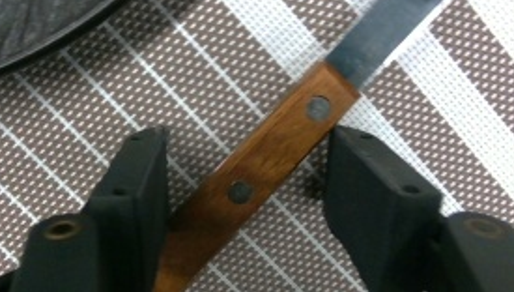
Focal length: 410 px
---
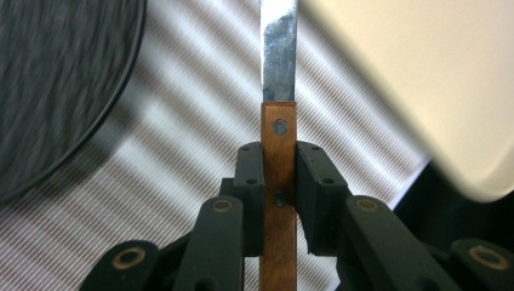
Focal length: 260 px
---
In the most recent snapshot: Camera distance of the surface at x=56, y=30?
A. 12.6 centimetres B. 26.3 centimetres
A
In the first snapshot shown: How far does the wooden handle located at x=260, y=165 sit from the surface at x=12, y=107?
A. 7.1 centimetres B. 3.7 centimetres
A
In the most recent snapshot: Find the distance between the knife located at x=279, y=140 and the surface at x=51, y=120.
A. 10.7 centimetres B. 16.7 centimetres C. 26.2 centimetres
A
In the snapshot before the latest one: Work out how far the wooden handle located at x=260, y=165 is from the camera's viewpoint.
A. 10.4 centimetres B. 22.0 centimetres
A
